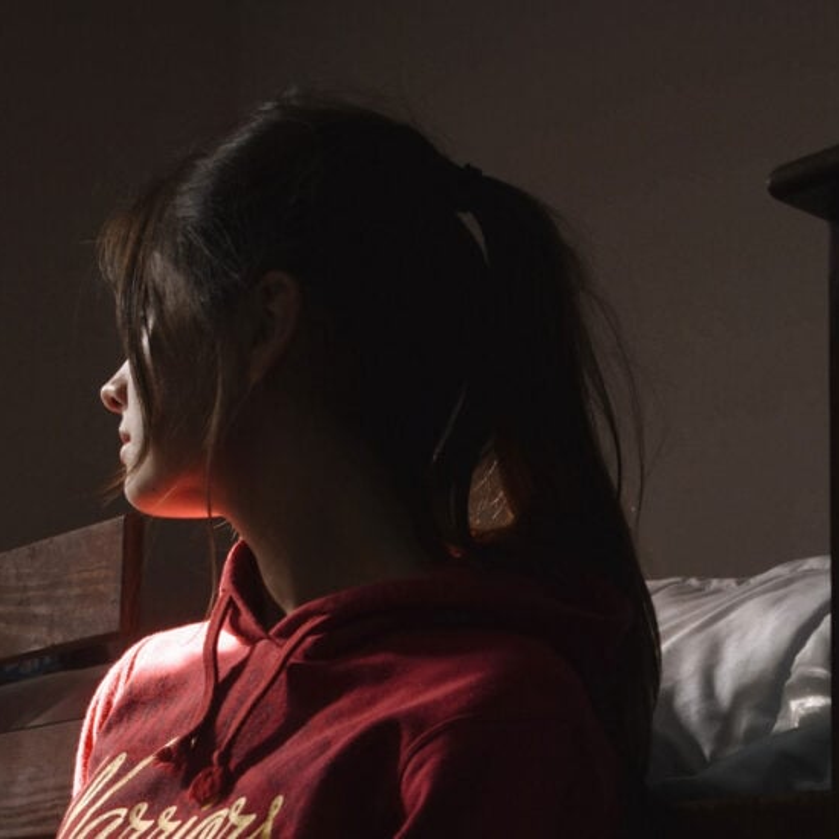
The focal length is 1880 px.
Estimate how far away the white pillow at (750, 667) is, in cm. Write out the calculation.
Edges: (694, 577), (694, 774)
Actual size ≈ 10.3 cm
Apparent size = 774 - 577 = 197 px
Distance = focal length * actual size / apparent size = 1880 * 10.3 / 197 = 98.3 cm
